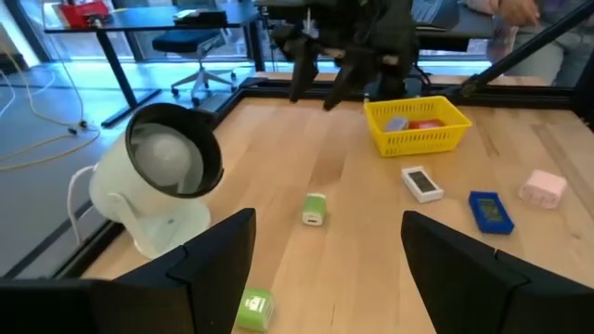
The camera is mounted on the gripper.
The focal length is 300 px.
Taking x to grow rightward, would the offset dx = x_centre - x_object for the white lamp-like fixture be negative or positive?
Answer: Positive.
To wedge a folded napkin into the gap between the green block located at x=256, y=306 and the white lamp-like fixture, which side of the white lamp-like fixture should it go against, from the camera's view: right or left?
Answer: Right.
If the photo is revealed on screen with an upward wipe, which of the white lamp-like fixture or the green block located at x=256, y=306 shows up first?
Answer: The green block.
